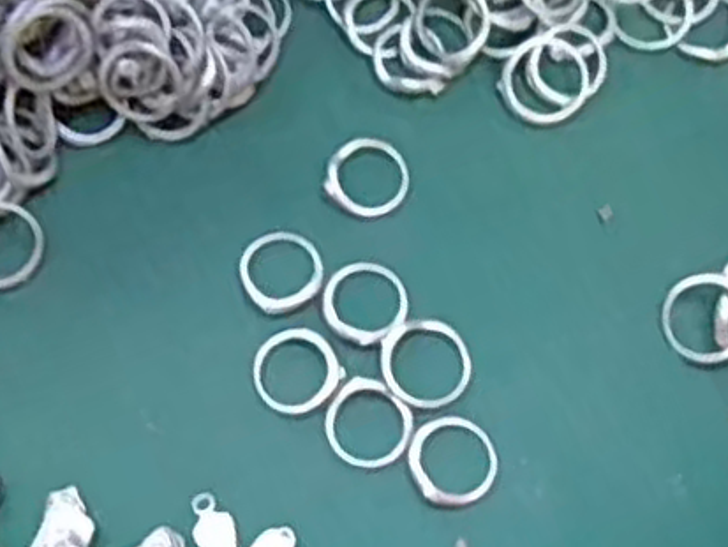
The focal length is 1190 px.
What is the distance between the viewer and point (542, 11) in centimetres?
31.7

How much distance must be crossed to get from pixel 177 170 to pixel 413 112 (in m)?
0.064

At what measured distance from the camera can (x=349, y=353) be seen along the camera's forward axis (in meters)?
0.293

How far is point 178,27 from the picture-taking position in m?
0.302

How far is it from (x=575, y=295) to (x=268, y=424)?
84mm

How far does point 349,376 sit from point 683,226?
95 millimetres

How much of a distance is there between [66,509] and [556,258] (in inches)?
5.34

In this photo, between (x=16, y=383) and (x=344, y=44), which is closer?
(x=16, y=383)

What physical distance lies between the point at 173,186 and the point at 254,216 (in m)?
0.023

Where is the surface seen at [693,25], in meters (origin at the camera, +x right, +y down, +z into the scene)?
(0.089, -0.067, 0.325)

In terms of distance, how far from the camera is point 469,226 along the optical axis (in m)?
0.306

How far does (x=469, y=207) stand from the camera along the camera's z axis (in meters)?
0.308

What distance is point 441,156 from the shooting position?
0.313 metres

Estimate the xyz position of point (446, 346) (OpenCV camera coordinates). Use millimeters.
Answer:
(20, 18, 295)

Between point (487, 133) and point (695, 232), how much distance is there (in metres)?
0.059

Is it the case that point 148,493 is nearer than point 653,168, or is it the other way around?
point 148,493

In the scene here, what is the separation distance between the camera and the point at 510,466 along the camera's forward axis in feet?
0.941

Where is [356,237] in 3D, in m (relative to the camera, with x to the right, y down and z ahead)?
(-0.002, -0.009, 0.304)

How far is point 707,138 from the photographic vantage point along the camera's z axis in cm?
31.6

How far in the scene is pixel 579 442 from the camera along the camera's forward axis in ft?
0.951

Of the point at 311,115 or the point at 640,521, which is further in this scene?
the point at 311,115
